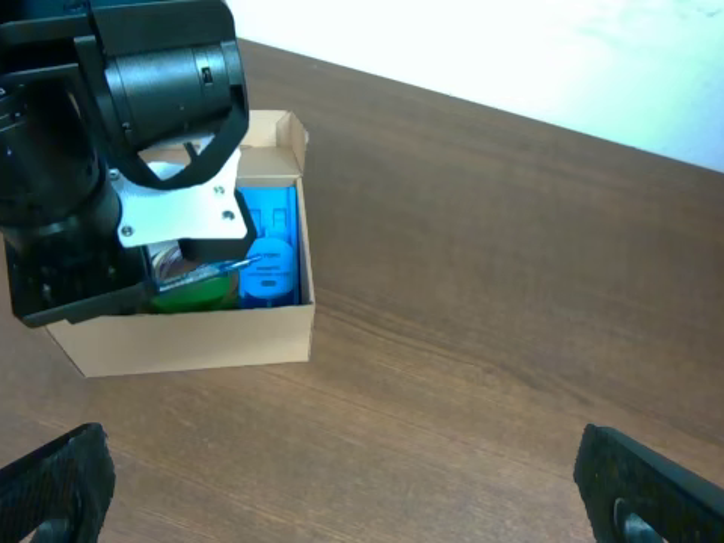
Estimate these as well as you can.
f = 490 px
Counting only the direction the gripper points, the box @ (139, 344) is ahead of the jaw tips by 25cm.
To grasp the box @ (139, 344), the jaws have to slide left.
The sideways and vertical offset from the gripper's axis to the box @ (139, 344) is 16cm left and 14cm down.
